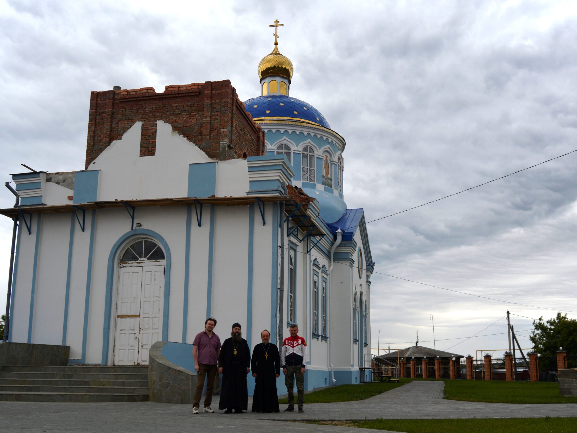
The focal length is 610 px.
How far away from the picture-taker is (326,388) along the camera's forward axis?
60.5 ft

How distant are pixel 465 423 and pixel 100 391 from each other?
23.0ft

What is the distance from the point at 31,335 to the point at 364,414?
981 cm

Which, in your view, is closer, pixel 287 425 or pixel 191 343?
pixel 287 425

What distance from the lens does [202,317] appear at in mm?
14387

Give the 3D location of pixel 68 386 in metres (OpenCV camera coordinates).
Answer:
(-4.43, 3.41, 12.23)

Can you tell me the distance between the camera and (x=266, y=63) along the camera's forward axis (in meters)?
25.8

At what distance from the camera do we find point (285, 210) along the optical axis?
49.2 ft

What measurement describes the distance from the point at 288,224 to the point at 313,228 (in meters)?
1.98

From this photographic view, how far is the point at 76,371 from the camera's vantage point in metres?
13.0

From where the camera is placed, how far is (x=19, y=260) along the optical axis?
52.6 ft

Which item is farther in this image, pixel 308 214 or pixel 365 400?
pixel 308 214

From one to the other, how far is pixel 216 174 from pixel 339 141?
34.1ft

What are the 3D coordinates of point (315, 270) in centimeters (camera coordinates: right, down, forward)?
(84, 167, 1894)

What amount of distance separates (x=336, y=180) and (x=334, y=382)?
7993 mm

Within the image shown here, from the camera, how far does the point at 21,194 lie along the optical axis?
16.3 metres

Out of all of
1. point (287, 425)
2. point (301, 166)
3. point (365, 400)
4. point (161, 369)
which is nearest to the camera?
point (287, 425)

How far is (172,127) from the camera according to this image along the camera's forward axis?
16115mm

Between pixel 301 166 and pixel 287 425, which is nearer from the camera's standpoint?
pixel 287 425

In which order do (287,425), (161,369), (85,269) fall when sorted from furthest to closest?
(85,269) > (161,369) > (287,425)

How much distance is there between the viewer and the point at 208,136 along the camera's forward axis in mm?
15879

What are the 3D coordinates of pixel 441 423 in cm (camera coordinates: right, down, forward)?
(201, 272, 797)

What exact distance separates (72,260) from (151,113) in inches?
175
